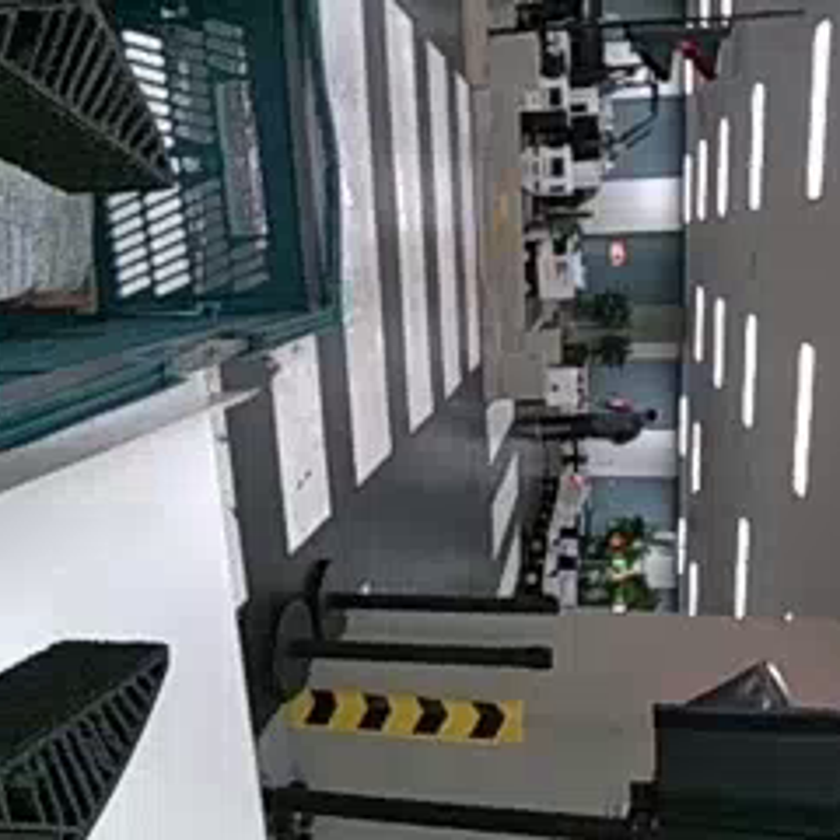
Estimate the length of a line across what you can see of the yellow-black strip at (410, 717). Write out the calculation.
Real span ≈ 78.7 cm
Edge pixels: (288, 709), (522, 725)
Span in the image = sqrt((522 - 288)^2 + (725 - 709)^2) = 235 px
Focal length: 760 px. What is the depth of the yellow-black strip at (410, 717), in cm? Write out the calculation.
Distance = focal length * real span / span in the image = 760 * 78.7 / 235 = 254.5 cm
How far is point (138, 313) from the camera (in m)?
0.477
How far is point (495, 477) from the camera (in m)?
7.219
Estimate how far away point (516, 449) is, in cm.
888.6
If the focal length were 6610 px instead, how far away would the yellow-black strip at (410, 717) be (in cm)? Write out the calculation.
Distance = focal length * real span / span in the image = 6610 * 78.7 / 235 = 2213.6 cm
